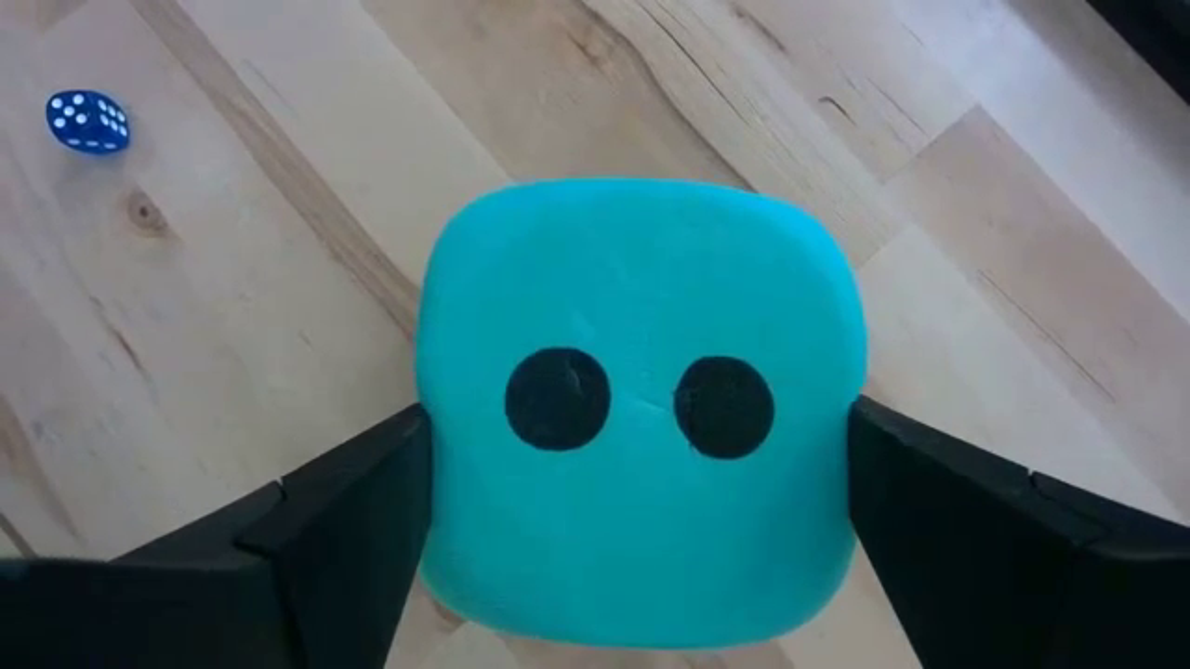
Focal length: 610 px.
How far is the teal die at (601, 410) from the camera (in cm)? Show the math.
Actual size ~ 7.0 cm
Edges: (423, 400), (845, 426)
Size in pixels = sqrt((845 - 423)**2 + (426 - 400)**2) = 423 px
Distance from the camera = focal length * actual size / size in pixels = 610 * 7.0 / 423 = 10.1 cm
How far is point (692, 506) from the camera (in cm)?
9.9
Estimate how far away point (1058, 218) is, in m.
0.190
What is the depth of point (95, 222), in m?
0.181
